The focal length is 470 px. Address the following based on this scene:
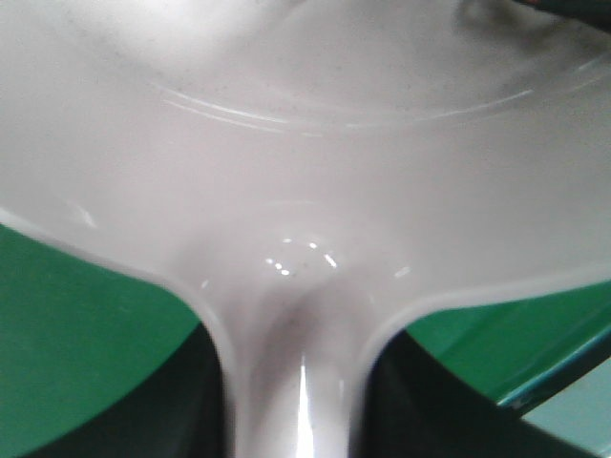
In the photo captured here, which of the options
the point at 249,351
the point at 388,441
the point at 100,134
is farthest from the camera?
the point at 100,134

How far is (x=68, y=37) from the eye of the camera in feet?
0.41

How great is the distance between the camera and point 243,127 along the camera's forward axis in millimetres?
133

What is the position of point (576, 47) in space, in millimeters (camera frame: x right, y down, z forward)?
(74, -42, 124)

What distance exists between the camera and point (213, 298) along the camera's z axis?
4.32 inches

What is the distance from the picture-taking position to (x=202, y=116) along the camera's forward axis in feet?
0.43

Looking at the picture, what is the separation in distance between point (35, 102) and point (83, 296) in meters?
0.12

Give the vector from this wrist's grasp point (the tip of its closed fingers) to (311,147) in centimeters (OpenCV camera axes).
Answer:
(0.5, -4.7, 1.1)

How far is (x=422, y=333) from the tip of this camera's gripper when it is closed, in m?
0.10

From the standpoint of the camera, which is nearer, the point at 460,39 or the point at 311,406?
the point at 311,406

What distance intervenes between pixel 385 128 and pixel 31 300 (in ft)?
0.58

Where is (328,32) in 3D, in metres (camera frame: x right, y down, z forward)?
(0.009, -0.046, 0.124)

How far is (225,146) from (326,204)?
3.2 cm

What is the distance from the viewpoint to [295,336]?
0.12 metres

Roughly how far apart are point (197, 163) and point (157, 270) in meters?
0.03

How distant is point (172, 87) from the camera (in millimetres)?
132

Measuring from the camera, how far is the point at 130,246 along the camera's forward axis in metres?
0.13

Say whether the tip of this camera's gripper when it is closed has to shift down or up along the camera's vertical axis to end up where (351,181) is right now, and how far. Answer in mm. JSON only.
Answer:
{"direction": "up", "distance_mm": 37}

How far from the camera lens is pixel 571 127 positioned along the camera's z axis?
12.4 centimetres

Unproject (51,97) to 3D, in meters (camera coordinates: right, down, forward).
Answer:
(-0.061, -0.028, 0.118)

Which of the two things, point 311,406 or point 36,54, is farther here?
point 36,54

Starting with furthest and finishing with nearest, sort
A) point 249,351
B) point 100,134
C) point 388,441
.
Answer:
point 100,134
point 249,351
point 388,441

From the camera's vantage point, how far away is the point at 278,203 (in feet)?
0.40

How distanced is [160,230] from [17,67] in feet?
0.18

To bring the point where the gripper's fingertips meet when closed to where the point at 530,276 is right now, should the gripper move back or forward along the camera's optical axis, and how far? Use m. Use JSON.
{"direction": "forward", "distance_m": 0.020}

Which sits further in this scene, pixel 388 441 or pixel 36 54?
pixel 36 54

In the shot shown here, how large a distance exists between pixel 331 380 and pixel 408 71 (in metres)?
0.09
